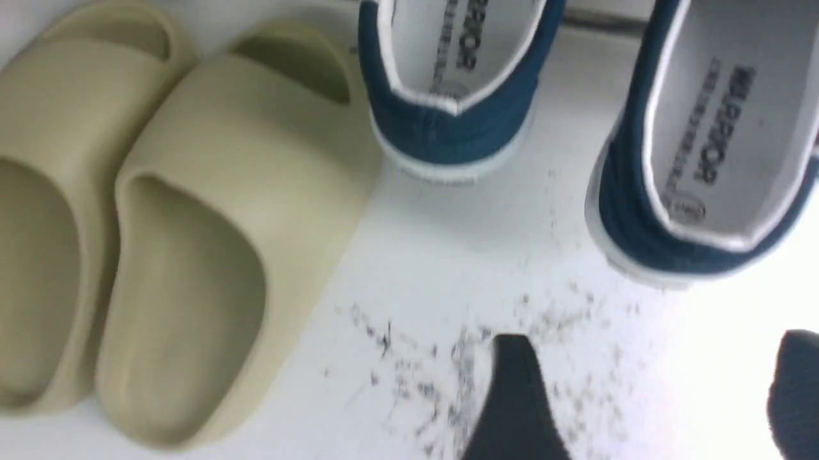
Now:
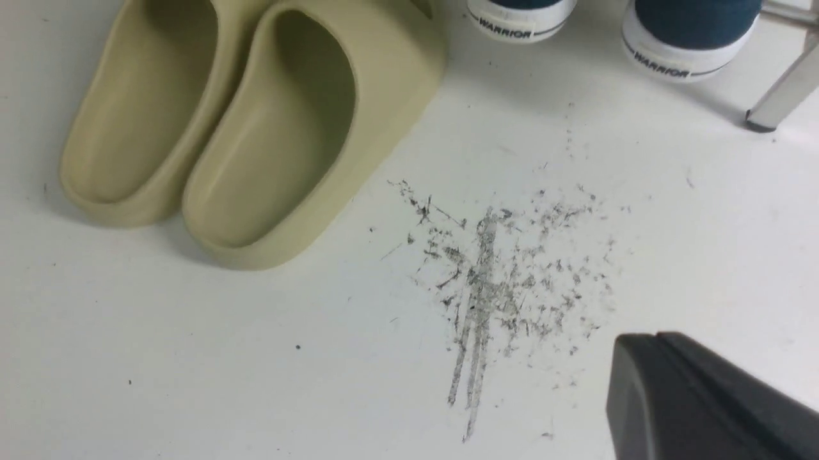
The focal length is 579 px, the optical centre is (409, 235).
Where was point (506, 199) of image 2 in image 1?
[483, 313]
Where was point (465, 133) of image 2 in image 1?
[421, 225]
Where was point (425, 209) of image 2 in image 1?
[386, 339]
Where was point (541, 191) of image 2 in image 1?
[525, 298]
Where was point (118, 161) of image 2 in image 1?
[18, 340]
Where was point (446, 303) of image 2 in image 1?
[428, 450]
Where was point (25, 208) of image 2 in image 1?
out of view
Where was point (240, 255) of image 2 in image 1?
[181, 452]
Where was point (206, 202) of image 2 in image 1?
[127, 391]
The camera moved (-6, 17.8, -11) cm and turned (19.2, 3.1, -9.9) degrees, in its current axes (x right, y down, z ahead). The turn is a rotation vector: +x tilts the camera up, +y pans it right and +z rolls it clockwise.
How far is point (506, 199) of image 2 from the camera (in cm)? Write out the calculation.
Match in image 1: (483, 313)
Lens distortion: small
Corrected for the turn = (483, 313) rotated by (-19.2, -3.1, 9.9) degrees = (424, 537)
Shift in y = 537 - 199 = 338 px
Pixels from centre = 537 - 235 = 302 px
Depth = (focal length * move down - pixels from centre * move ahead) / shift = (579 * 17.8 - 302 * (-11)) / 338 = (10306.2 - (-3322)) / 338 = 13628.2 / 338 = 40.3 cm
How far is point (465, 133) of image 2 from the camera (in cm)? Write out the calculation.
Match in image 1: (421, 225)
Lens distortion: small
Corrected for the turn = (421, 225) rotated by (-19.2, -3.1, 9.9) degrees = (373, 424)
Shift in y = 424 - 133 = 291 px
Pixels from centre = 424 - 235 = 189 px
Depth = (focal length * move down - pixels from centre * move ahead) / shift = (579 * 17.8 - 189 * (-11)) / 291 = (10306.2 - (-2079)) / 291 = 12385.2 / 291 = 42.6 cm
